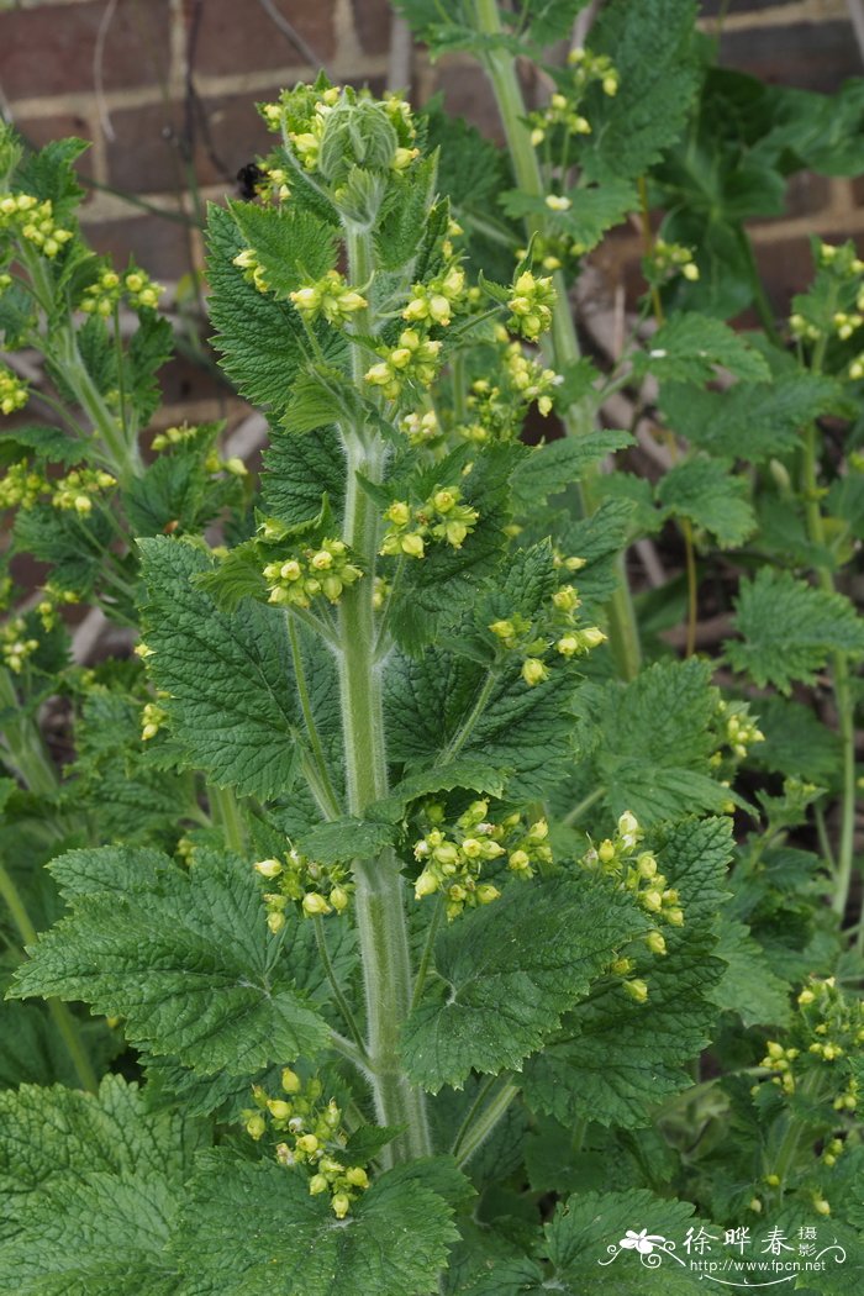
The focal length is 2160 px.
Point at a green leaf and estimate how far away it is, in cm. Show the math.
Pixel: (175, 960)
Opposite edges: (53, 873), (325, 1041)
Span in the image = √((325 − 53)² + (1041 − 873)²) = 320 px
Real span ≈ 9.6 cm
Depth = focal length × real span ÷ span in the image = 2160 × 9.6 ÷ 320 = 64.8 cm
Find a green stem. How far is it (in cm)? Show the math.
Pixel: (370, 779)
Opposite edges: (351, 228), (390, 1162)
Span in the image = √((390 − 351)² + (1162 − 228)²) = 935 px
Real span ≈ 28.8 cm
Depth = focal length × real span ÷ span in the image = 2160 × 28.8 ÷ 935 = 66.5 cm
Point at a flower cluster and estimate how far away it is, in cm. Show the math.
Pixel: (638, 885)
Opposite edges: (620, 817), (647, 996)
Span in the image = √((647 − 620)² + (996 − 817)²) = 181 px
Real span ≈ 5.8 cm
Depth = focal length × real span ÷ span in the image = 2160 × 5.8 ÷ 181 = 69.2 cm
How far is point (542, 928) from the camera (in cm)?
65.4
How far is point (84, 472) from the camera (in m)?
0.86
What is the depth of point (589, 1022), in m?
0.70
